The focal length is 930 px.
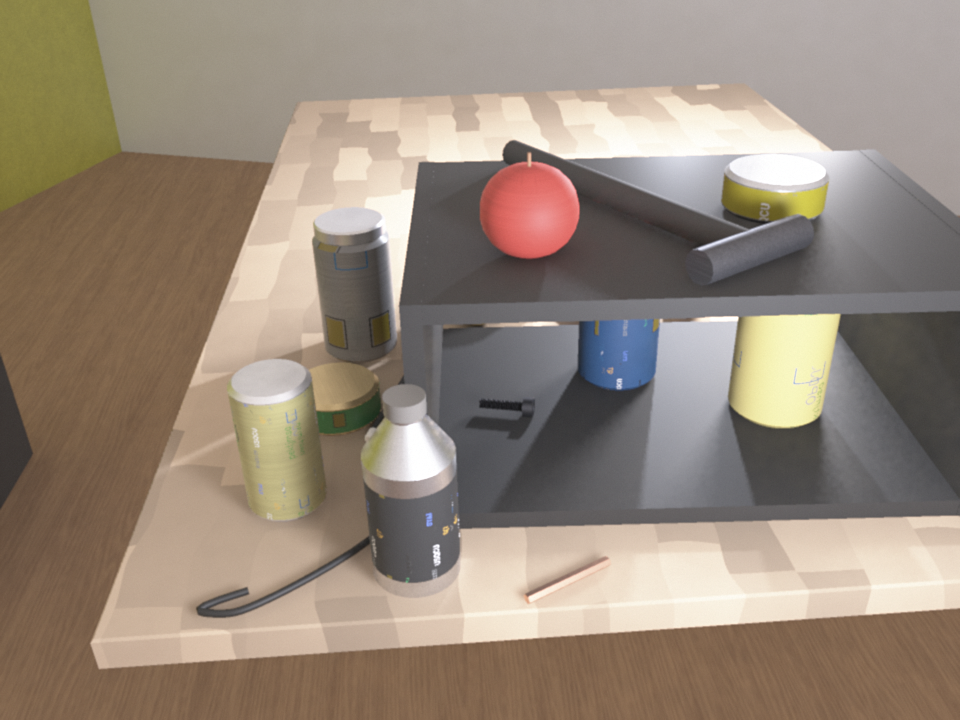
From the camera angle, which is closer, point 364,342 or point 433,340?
point 433,340

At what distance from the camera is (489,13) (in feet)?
12.654

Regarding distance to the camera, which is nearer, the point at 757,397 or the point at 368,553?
the point at 368,553

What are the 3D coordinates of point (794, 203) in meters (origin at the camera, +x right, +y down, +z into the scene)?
(0.254, -0.126, 0.752)

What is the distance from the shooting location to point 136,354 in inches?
113.87

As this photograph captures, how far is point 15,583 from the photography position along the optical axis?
6.639 feet

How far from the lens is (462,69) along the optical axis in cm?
400.6

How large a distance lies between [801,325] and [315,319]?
0.551 metres

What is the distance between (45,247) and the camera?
365.3 cm

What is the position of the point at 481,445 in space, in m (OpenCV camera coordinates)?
(0.001, 0.076, 0.830)

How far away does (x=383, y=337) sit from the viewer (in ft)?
3.233

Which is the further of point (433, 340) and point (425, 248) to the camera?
point (433, 340)

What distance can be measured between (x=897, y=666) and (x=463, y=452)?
52.93 inches

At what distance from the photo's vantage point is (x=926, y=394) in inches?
31.55

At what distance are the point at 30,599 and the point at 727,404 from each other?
1.688 metres

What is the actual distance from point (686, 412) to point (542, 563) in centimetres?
23.3

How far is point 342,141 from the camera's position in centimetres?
168.7
